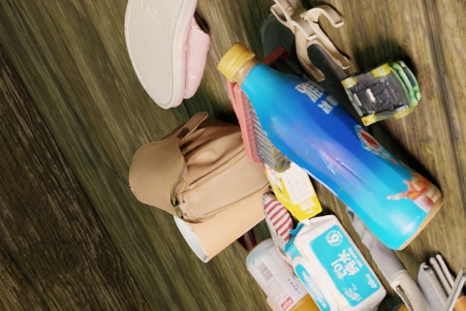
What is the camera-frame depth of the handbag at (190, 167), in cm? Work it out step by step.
Edge pixels: (134, 195), (240, 132)
Actual span across the view: about 15.5 cm
Span in the image = sqrt((240 - 134)^2 + (195 - 132)^2) = 123 px
Focal length: about 890 px
Distance = focal length * actual span / span in the image = 890 * 15.5 / 123 = 112.2 cm
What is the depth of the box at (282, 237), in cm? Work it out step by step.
Edge pixels: (266, 193), (300, 283)
Actual span across the view: about 12.4 cm
Span in the image = sqrt((300 - 266)^2 + (283 - 193)^2) = 96 px
Distance = focal length * actual span / span in the image = 890 * 12.4 / 96 = 115.0 cm
